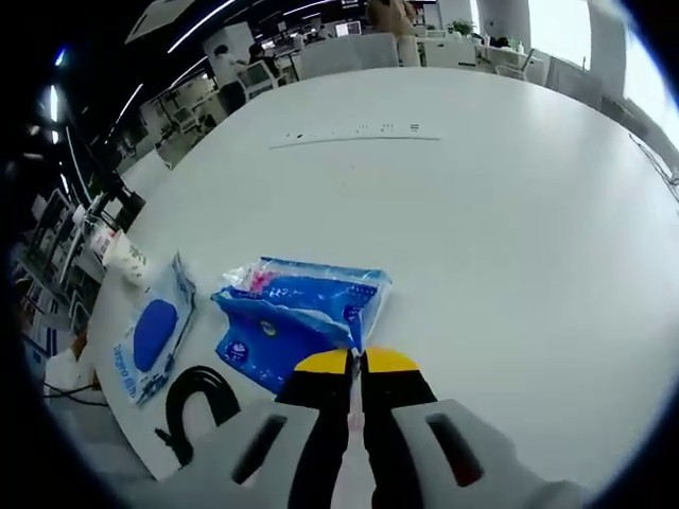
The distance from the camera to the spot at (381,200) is 22.6 centimetres.
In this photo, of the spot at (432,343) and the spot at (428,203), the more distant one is the spot at (428,203).
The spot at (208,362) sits 16.1 centimetres from the camera.
